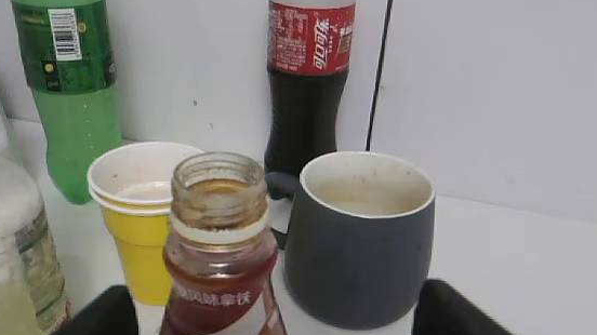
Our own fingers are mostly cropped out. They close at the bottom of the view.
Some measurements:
1. depth of the label located at x=309, y=40
a: 35 cm
b: 11 cm
c: 19 cm
d: 63 cm
a: 35 cm
2. Is the label located at x=309, y=40 within 2 cm of the gripper's line of approach?
a: Yes
b: No
b: No
3. What's the approach-axis offset to the dark grey mug from the fingertips?
a: 8 cm
b: 15 cm
c: 51 cm
d: 27 cm
b: 15 cm
